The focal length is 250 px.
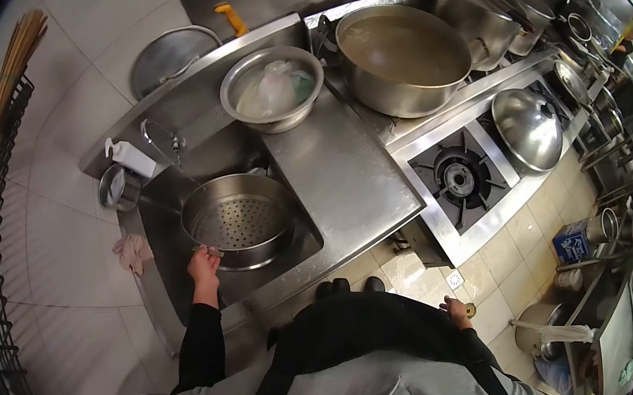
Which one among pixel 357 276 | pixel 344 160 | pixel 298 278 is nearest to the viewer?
pixel 298 278

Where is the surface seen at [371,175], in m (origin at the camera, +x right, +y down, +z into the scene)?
(0.155, -0.063, 0.703)

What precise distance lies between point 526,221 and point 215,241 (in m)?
1.945

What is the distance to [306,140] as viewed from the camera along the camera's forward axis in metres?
0.745

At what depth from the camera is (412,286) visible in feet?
4.480

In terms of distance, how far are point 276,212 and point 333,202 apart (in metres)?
0.376

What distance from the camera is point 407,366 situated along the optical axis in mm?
203

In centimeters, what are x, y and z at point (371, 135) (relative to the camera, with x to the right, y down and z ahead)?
(16.4, -18.8, 72.2)

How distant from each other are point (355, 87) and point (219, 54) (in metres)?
0.435

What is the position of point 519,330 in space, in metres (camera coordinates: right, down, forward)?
(1.309, 0.868, 1.042)

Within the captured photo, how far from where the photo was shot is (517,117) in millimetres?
714

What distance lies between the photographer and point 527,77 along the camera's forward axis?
83.1cm

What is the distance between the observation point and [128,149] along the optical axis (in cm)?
62.6

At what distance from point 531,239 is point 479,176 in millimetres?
1154

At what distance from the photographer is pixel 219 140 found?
3.353 ft

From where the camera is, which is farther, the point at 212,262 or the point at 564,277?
the point at 564,277

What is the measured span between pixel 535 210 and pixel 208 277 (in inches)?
82.24

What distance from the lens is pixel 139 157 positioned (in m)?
0.691

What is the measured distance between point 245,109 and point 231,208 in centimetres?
48.0

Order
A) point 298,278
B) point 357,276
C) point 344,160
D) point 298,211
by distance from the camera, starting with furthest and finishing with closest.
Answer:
1. point 357,276
2. point 298,211
3. point 344,160
4. point 298,278

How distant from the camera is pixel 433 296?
130.3 centimetres

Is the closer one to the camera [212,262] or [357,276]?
[212,262]

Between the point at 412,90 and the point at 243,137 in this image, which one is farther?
the point at 243,137
